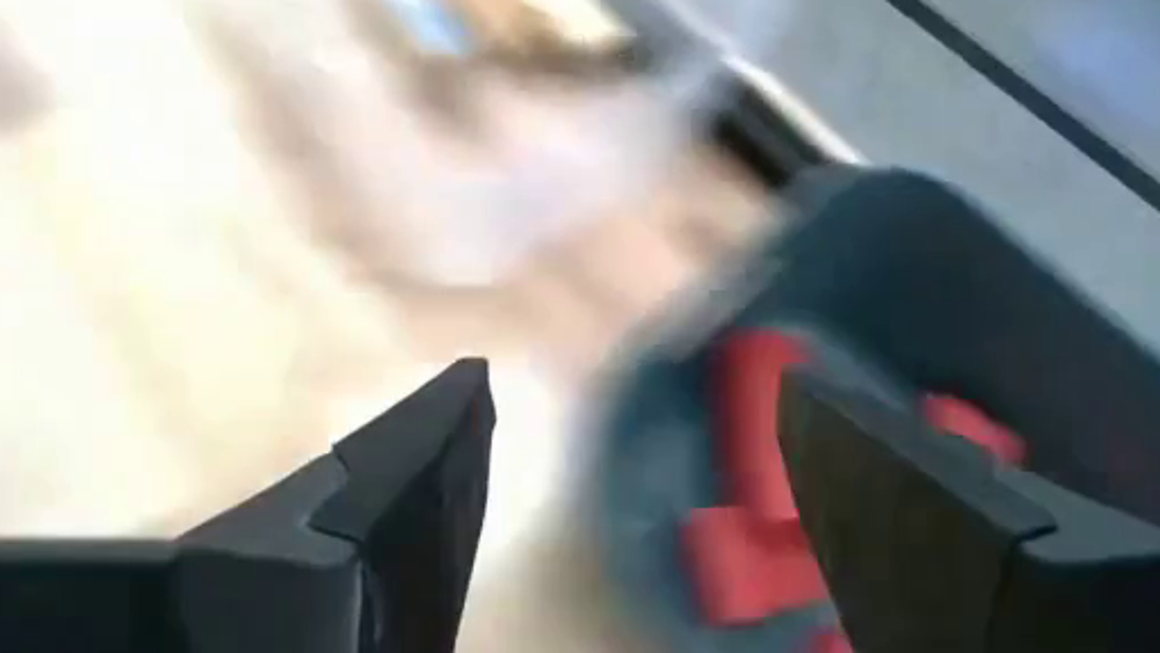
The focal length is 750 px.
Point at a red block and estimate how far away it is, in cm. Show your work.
Location: (762, 352)
Edges: (753, 514), (763, 330)
Size in the image = sqrt((763 - 753)^2 + (514 - 330)^2) = 184 px
True size: about 5.6 cm
Distance from the camera = focal length * true size / size in the image = 750 * 5.6 / 184 = 22.8 cm
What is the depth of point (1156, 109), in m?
1.610
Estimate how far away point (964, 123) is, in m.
1.509
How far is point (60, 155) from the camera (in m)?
0.256
